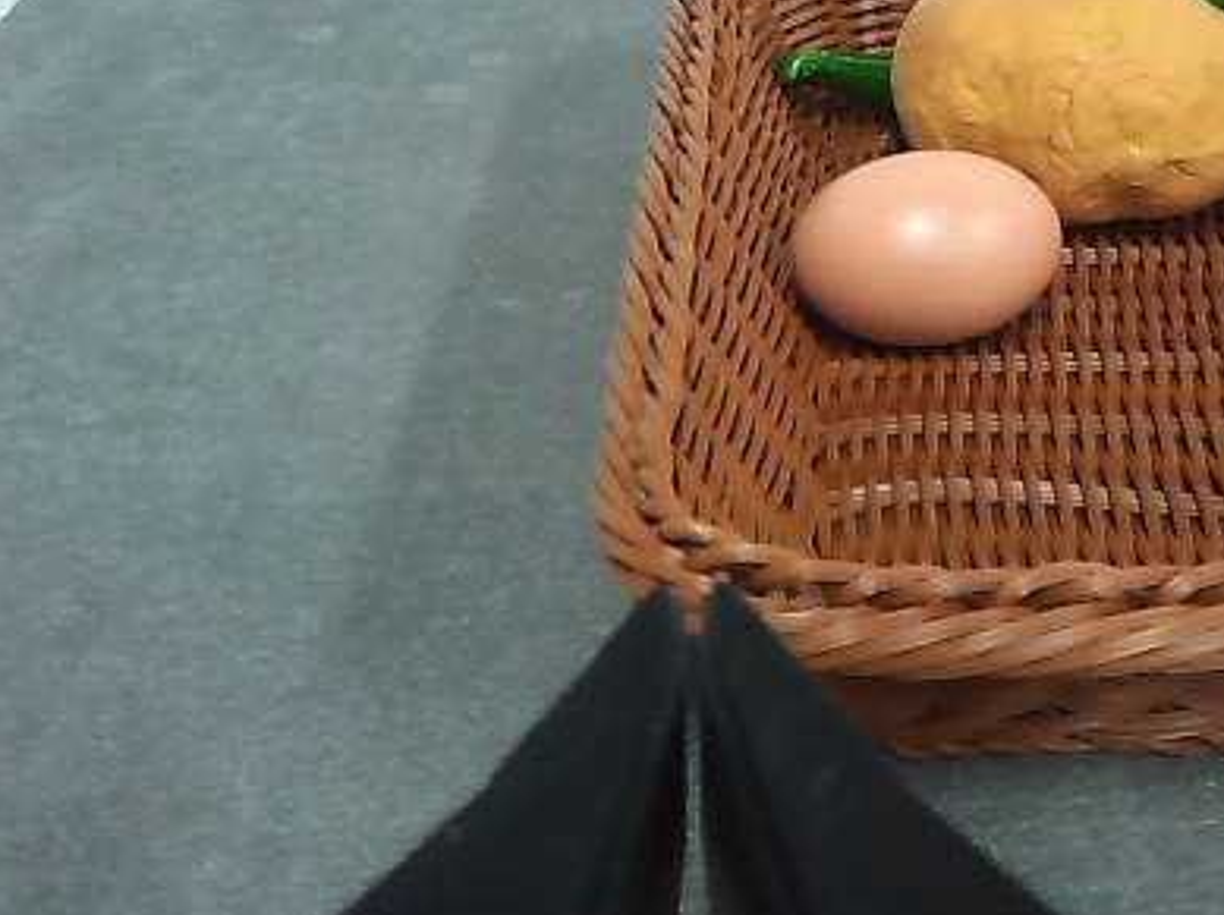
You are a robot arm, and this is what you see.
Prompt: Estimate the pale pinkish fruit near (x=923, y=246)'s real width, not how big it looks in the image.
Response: 43 mm

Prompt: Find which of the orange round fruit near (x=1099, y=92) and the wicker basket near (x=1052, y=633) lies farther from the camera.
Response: the orange round fruit

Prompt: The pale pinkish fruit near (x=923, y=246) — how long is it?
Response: 60 mm

